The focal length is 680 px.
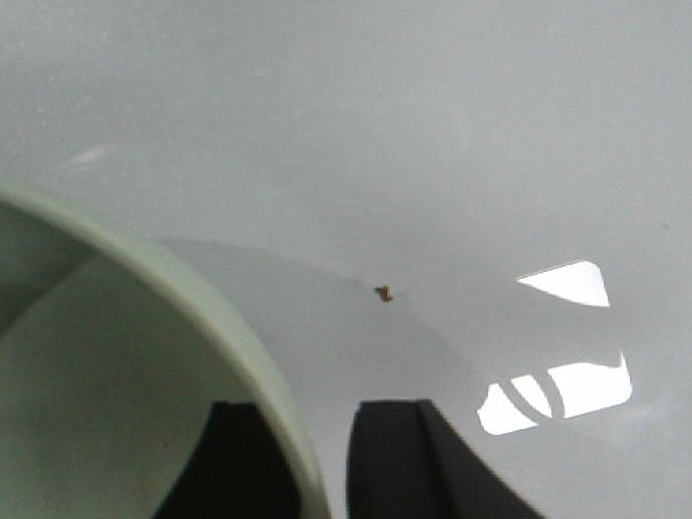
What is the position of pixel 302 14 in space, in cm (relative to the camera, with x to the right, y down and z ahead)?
(-0.9, -5.2, 14.6)

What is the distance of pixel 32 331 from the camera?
0.484 ft

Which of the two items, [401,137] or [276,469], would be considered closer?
[276,469]

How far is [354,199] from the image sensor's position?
15.2 centimetres

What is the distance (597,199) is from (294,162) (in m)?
0.066

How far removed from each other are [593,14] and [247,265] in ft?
0.296

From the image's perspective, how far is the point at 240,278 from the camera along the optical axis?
0.512 feet

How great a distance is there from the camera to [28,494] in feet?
0.492

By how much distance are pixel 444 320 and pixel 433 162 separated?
3.6 centimetres

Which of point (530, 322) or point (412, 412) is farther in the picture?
point (530, 322)

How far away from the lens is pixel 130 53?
14.8cm

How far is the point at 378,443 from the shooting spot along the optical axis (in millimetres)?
95

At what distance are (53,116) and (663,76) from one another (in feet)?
0.432

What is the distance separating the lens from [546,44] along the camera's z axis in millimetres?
145

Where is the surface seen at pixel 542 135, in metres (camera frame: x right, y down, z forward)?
(0.042, -0.026, 0.149)

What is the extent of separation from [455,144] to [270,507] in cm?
9.4

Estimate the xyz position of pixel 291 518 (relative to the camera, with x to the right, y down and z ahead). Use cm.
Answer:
(-0.7, 3.2, 8.3)

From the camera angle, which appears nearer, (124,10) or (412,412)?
(412,412)

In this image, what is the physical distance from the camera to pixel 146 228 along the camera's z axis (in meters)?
0.155

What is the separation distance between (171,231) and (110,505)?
2.50 inches

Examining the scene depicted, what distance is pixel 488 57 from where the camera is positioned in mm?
146
